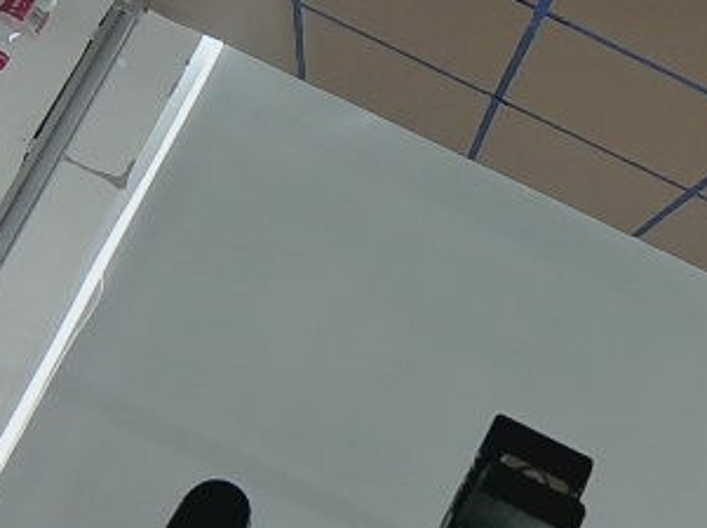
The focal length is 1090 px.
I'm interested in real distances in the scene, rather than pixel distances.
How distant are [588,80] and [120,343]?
163.1 cm

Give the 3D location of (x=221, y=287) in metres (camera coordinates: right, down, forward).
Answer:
(-0.286, 0.052, 2.465)

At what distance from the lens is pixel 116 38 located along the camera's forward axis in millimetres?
1408

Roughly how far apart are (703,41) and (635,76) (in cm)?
11.4

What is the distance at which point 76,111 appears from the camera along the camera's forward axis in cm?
138.7

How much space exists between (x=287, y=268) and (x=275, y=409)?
0.311 meters

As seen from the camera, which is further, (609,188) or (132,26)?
(132,26)

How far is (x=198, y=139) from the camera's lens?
2510 mm

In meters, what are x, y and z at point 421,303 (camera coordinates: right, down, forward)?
(0.152, 0.089, 2.440)

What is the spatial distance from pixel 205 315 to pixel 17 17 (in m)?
1.122

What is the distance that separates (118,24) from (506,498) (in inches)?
49.48

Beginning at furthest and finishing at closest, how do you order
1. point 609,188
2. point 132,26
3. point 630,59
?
point 132,26, point 609,188, point 630,59

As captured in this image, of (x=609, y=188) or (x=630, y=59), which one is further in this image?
(x=609, y=188)

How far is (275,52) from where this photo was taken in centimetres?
137.6

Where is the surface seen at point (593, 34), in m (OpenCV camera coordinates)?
(0.211, -0.204, 0.950)

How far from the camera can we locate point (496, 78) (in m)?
1.134

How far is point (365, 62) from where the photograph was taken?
1262 mm

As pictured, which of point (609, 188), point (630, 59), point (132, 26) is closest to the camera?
point (630, 59)

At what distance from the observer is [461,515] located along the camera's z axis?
24.9 centimetres

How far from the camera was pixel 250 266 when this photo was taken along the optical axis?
2.467 m

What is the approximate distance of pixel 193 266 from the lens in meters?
2.472

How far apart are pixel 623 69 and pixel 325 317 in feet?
4.995
